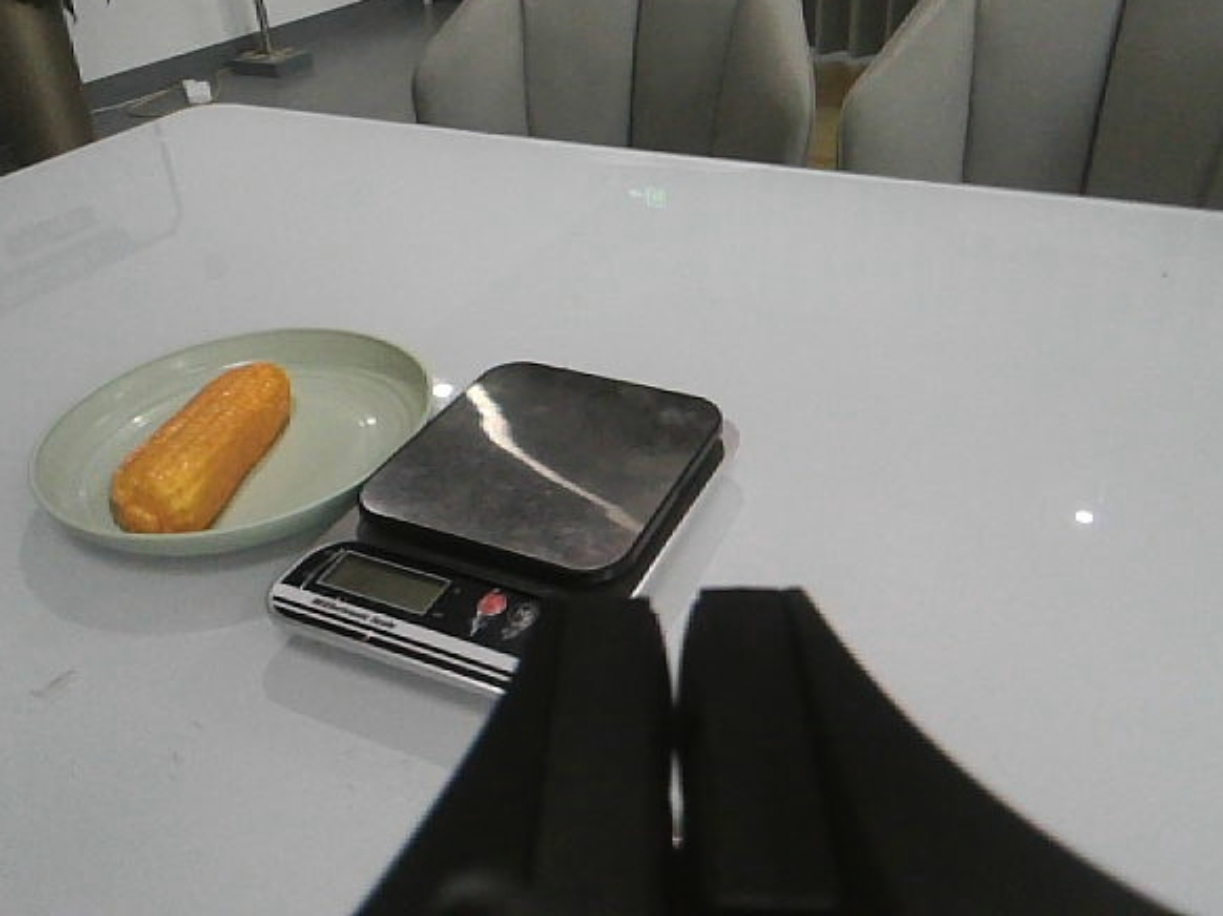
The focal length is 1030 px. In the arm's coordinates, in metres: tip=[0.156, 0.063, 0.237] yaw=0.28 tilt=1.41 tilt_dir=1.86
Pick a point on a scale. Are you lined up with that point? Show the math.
Scale: pixel (551, 484)
Spot straight below the gripper: (676, 671)
Error right in the image ≈ -0.059 m
Error up in the image ≈ 0.298 m
Image right, in the arm's axes = (cos(yaw), sin(yaw)) = (cos(0.28), sin(0.28)) = (0.961, 0.276)
Image up, in the arm's axes = (-sin(yaw), cos(yaw)) = (-0.276, 0.961)
Move = error right * image right + error up * image up = -0.059 * (0.961, 0.276) + 0.298 * (-0.276, 0.961) = (-0.139, 0.270) m
Target = tip + move = (0.156, 0.063) + (-0.139, 0.270) = (0.017, 0.333) m
Distance to move = sqrt((-0.139)^2 + 0.270^2) = 0.304 m
Lined up (within 0.02 m)? 0.304 >= 0.02, so no
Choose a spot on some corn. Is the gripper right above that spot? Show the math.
Corn: pixel (173, 486)
Spot straight below the gripper: (676, 671)
Error right in the image ≈ -0.232 m
Error up in the image ≈ 0.304 m
Image right, in the arm's axes = (cos(yaw), sin(yaw)) = (cos(0.28), sin(0.28)) = (0.961, 0.276)
Image up, in the arm's axes = (-sin(yaw), cos(yaw)) = (-0.276, 0.961)
Move = error right * image right + error up * image up = -0.232 * (0.961, 0.276) + 0.304 * (-0.276, 0.961) = (-0.307, 0.228) m
Target = tip + move = (0.156, 0.063) + (-0.307, 0.228) = (-0.151, 0.291) m
Distance to move = sqrt((-0.307)^2 + 0.228^2) = 0.382 m
Lined up (within 0.02 m)? 0.382 >= 0.02, so no
